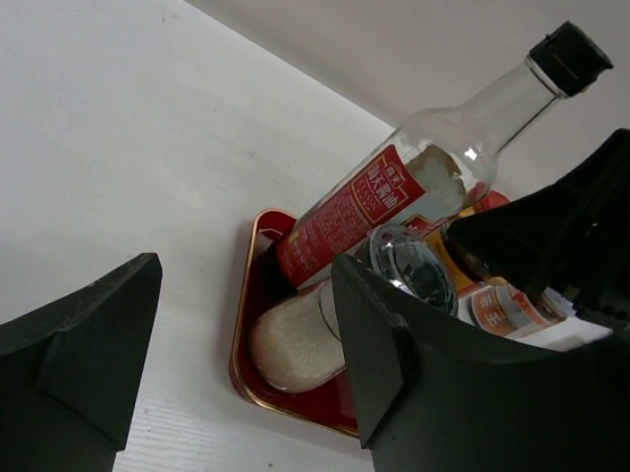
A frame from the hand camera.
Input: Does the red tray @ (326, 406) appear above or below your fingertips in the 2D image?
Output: In the 2D image, the red tray @ (326, 406) is below the fingertips.
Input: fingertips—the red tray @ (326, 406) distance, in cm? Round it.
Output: The distance separating the red tray @ (326, 406) from the fingertips is 21 centimetres.
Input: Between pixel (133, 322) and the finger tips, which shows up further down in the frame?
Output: Pixel (133, 322) is further down in the frame.
